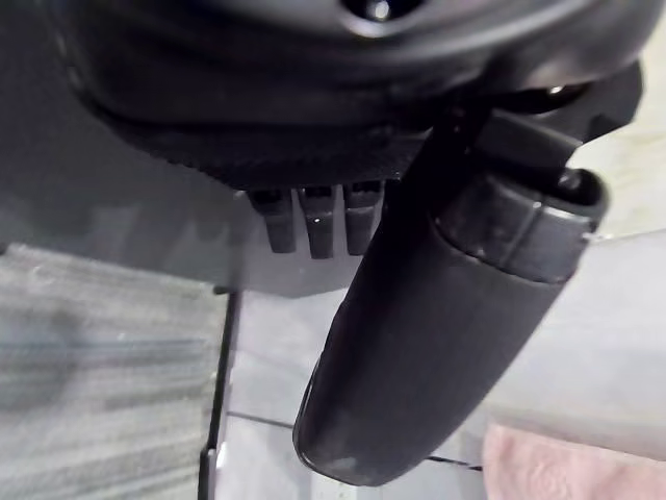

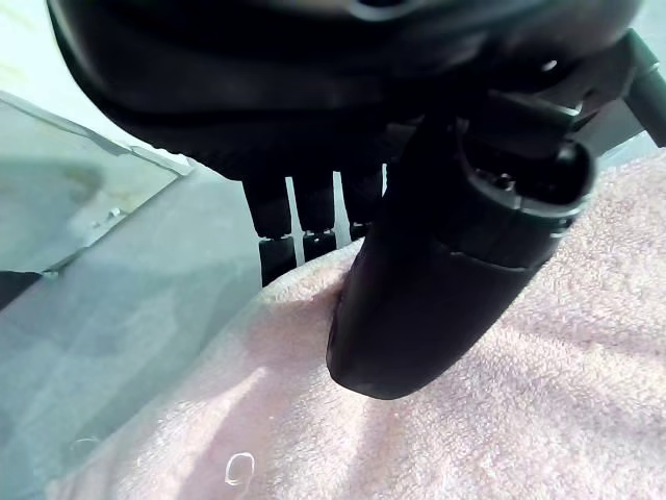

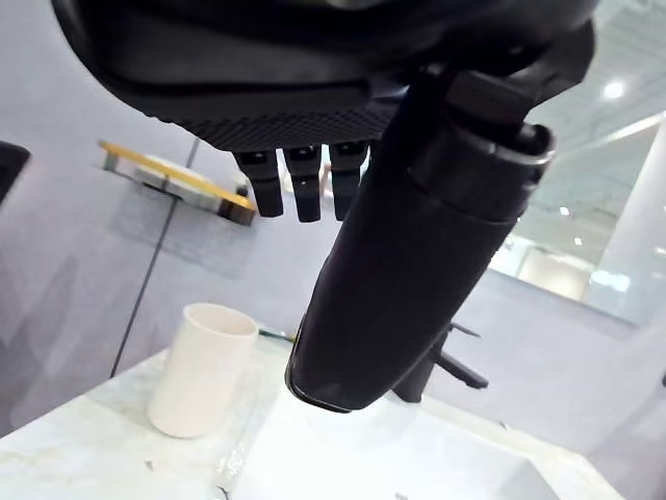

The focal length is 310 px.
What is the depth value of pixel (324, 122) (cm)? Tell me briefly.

Roughly 6.2 centimetres from the viewpoint.

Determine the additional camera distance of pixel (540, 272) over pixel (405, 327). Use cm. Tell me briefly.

By about 61.5 centimetres.

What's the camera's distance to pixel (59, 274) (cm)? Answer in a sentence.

I'd estimate 72.5 centimetres.

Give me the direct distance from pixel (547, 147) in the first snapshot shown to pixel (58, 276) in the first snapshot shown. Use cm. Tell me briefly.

Estimated: 79.2 centimetres.

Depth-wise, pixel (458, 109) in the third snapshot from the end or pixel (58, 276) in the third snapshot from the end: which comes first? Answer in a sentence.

Pixel (458, 109) in the third snapshot from the end is closest.

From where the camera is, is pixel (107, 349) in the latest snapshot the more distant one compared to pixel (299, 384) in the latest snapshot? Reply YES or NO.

YES

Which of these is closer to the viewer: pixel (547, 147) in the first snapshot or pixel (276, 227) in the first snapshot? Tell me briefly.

Closer: pixel (547, 147) in the first snapshot

